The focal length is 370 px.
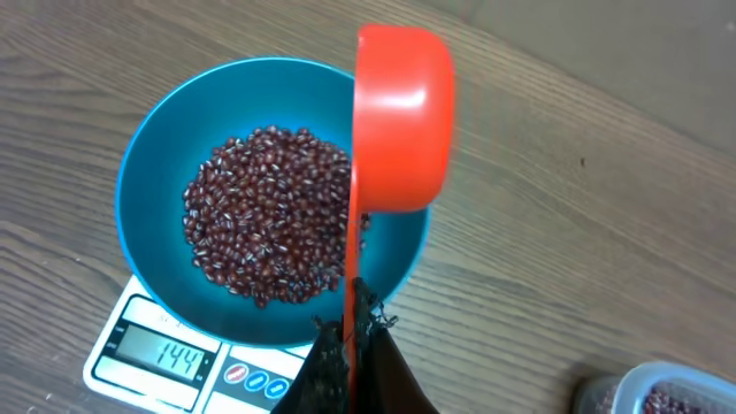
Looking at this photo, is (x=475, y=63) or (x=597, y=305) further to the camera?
(x=475, y=63)

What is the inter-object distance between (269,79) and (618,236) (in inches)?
13.79

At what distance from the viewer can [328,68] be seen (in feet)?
0.75

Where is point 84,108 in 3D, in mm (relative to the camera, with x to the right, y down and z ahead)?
(-225, -78, 297)

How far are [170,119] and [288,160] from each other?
2.95 inches

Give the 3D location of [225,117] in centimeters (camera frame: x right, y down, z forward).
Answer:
(-9.2, -5.8, 24.6)

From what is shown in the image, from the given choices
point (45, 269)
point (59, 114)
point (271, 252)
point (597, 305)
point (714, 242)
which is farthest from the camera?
point (714, 242)

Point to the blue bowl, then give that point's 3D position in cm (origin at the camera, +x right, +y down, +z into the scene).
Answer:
[155,173], at (-12.0, -1.8, 21.3)

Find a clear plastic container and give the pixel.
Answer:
(667, 392)

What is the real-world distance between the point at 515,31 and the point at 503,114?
0.11 m

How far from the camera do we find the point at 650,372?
0.25 metres

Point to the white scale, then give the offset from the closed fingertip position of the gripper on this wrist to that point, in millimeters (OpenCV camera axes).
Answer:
(139, 357), offset (-145, 63, 144)

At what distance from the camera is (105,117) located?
0.30 m

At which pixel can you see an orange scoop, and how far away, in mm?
(401,120), 98 mm

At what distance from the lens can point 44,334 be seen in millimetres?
246

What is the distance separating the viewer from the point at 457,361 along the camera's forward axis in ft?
0.97

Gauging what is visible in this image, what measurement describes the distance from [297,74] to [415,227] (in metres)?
0.12

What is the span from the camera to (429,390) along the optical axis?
284 millimetres

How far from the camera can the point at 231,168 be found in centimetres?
24.8

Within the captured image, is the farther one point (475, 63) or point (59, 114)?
point (475, 63)

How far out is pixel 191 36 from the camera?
0.34 meters
